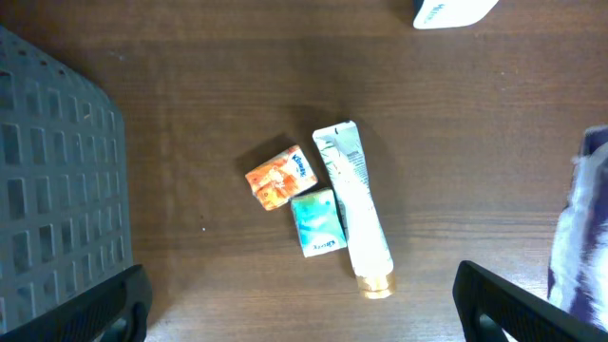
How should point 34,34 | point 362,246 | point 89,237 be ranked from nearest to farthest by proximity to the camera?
1. point 89,237
2. point 362,246
3. point 34,34

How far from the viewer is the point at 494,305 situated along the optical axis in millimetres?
76

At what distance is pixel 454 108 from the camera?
40.3 cm

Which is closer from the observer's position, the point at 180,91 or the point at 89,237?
the point at 89,237

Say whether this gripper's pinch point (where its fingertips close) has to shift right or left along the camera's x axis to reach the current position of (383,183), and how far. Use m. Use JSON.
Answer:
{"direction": "right", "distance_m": 0.103}

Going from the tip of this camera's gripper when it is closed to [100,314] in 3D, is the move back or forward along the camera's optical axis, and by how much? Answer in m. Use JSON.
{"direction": "back", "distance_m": 0.023}

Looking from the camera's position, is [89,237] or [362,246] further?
[362,246]

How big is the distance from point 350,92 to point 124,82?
286mm

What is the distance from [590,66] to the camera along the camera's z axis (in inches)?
16.03

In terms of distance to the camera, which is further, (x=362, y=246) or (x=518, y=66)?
(x=518, y=66)

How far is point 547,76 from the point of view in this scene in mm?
406

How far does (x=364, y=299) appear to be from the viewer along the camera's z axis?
40.5cm

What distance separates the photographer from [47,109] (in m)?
0.244

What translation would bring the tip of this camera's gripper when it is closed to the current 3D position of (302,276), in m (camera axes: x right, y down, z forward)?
(-0.002, 0.103, 0.306)

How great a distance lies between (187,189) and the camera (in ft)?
1.291

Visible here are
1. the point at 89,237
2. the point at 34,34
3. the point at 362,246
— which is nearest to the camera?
the point at 89,237

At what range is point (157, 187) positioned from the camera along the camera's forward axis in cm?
39.2

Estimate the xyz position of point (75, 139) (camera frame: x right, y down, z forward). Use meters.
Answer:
(-0.212, -0.030, 0.283)

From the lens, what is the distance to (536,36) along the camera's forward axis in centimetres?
40.4

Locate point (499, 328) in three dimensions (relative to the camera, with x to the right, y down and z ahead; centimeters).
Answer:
(5.2, 4.2, 8.1)

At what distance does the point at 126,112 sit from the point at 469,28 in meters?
0.456

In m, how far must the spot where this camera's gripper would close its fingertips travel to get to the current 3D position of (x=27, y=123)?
0.245

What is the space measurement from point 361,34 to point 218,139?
0.227 meters

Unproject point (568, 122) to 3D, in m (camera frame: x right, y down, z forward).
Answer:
(0.353, -0.067, 0.408)

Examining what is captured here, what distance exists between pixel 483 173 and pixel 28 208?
1.548 feet

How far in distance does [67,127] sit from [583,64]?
23.90 inches

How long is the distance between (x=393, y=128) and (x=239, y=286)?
0.937ft
